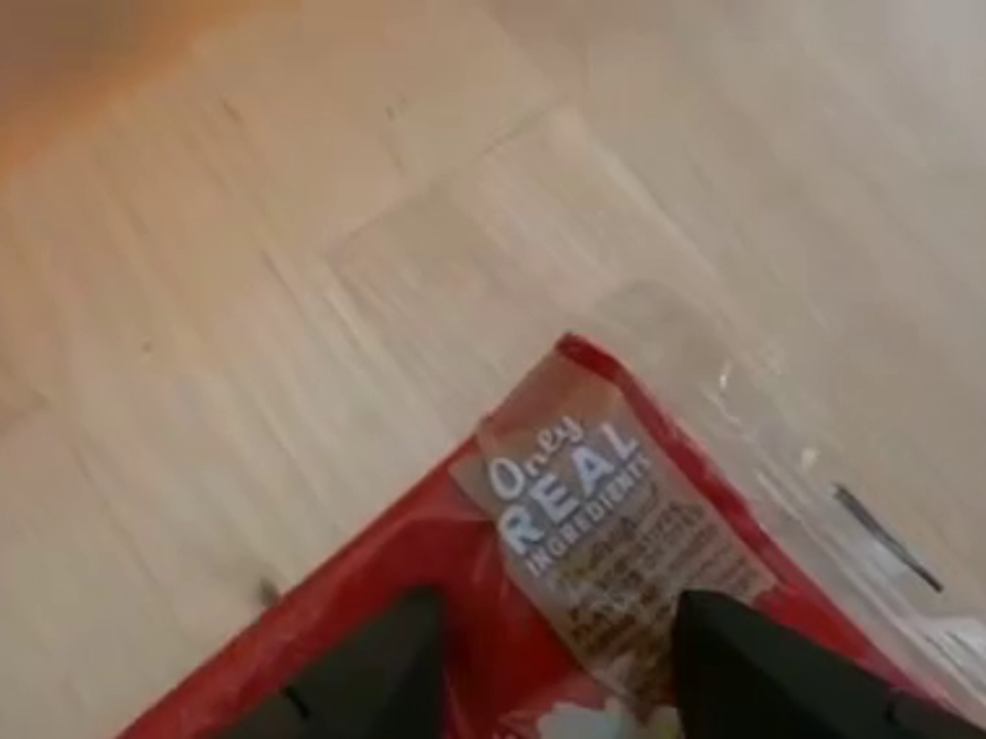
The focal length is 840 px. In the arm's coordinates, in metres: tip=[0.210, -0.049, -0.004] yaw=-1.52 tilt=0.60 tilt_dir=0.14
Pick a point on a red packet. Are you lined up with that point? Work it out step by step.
Red packet: pixel (615, 578)
Going straight down, the gripper lands at: (554, 614)
Offset right in the image ≈ 0.008 m
Offset up in the image ≈ 0.005 m
Image right, in the arm's axes = (cos(yaw), sin(yaw)) = (cos(-1.52), sin(-1.52)) = (0.051, -0.999)
Image up, in the arm's axes = (-sin(yaw), cos(yaw)) = (0.999, 0.051)
Move = offset right · image right + offset up · image up = 0.008 · (0.051, -0.999) + 0.005 · (0.999, 0.051) = (0.005, -0.008) m
Goal = tip + move = (0.210, -0.049) + (0.005, -0.008) = (0.215, -0.057) m
Length of the move = √(0.005² + (-0.008)²) = 0.009 m
Lined up (within 0.02 m)? 0.009 < 0.02, so yes
